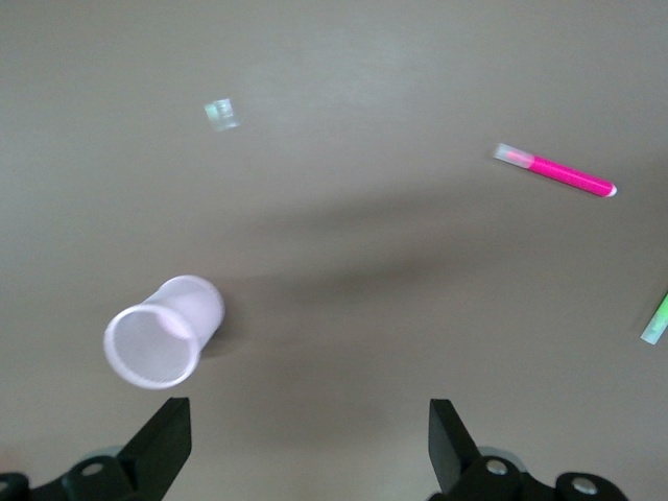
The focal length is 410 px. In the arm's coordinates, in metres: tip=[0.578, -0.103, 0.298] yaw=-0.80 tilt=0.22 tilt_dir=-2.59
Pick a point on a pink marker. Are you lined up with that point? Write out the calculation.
Pink marker: at (546, 167)
Spot straight below the gripper: (340, 231)
Error right in the picture ~ 0.211 m
Error up in the picture ~ 0.065 m
Picture right, in the arm's axes = (cos(yaw), sin(yaw)) = (cos(-0.80), sin(-0.80)) = (0.697, -0.717)
Picture up, in the arm's axes = (-sin(yaw), cos(yaw)) = (0.717, 0.697)
Move = error right * picture right + error up * picture up = 0.211 * (0.697, -0.717) + 0.065 * (0.717, 0.697) = (0.194, -0.106) m
New position = tip + move = (0.578, -0.103) + (0.194, -0.106) = (0.772, -0.209) m
Distance to move = sqrt(0.194**2 + (-0.106)**2) = 0.221 m
Lined up (within 0.02 m)? 0.221 >= 0.02, so no
